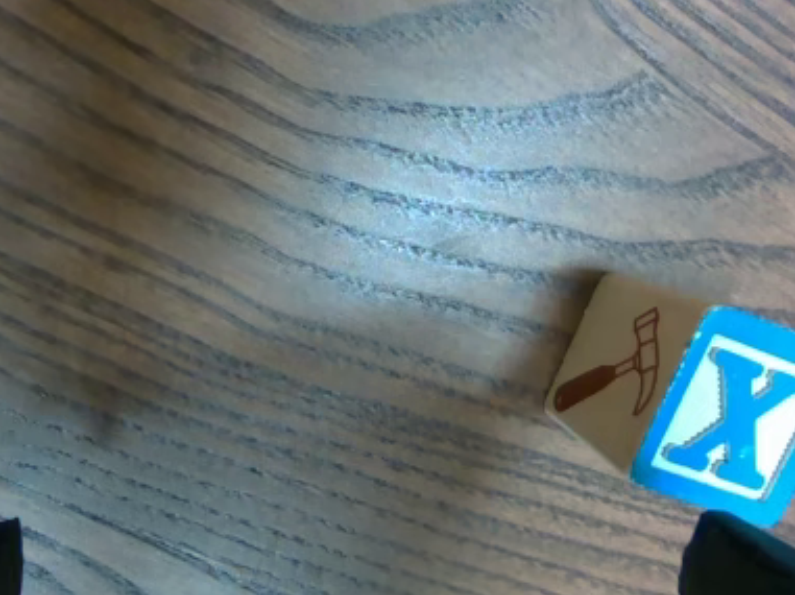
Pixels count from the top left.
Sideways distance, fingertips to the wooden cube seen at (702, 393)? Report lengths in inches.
2.3 inches to the right
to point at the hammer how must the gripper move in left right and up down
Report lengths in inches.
1.9 inches to the right, then 0.2 inches up
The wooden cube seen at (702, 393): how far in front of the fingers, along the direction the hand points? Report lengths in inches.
roughly 0.7 inches
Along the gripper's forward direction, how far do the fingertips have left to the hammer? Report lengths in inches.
roughly 1.3 inches
